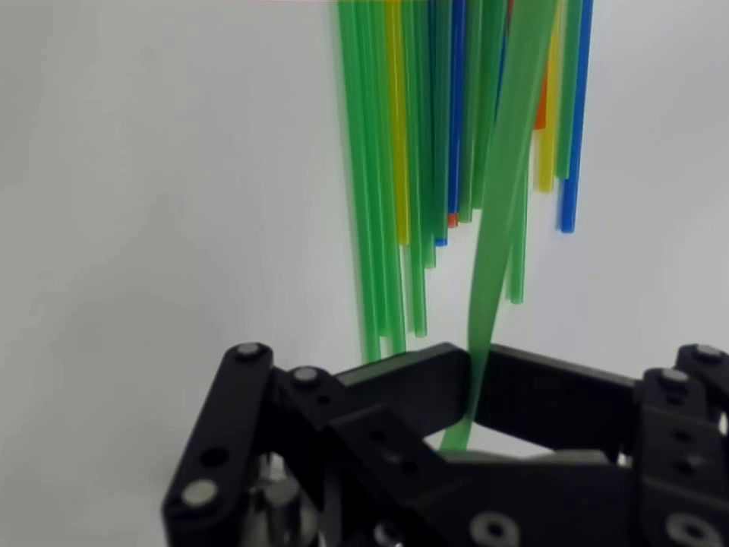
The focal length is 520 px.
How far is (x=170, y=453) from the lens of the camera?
0.903ft

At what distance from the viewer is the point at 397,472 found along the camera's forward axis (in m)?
0.08

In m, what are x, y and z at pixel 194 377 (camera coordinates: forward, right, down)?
(0.267, -0.088, 0.054)

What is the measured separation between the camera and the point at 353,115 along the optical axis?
25.6 cm

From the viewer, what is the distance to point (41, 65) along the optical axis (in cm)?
19.7

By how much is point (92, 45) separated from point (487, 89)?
0.19 metres

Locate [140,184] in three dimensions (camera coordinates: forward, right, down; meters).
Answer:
(0.226, -0.099, -0.039)

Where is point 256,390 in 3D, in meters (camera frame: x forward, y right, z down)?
(0.112, -0.023, 0.025)

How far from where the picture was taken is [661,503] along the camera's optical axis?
2.99 inches

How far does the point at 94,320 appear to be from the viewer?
0.23 meters

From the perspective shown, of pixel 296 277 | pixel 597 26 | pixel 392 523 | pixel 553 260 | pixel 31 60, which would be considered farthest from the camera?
pixel 553 260

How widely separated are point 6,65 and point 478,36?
21.0 centimetres

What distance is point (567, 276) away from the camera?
37.0 cm

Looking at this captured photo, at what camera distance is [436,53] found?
263mm

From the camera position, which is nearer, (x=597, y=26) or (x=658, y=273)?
(x=597, y=26)

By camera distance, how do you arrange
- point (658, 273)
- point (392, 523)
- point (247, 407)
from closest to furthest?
point (392, 523) → point (247, 407) → point (658, 273)

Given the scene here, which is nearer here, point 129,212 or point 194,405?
point 129,212

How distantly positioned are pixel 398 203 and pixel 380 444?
8.13 inches

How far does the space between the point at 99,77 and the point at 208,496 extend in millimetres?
187

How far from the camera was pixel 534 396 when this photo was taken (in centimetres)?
13.9

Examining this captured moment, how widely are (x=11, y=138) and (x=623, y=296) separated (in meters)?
0.40

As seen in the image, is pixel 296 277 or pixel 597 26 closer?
pixel 296 277
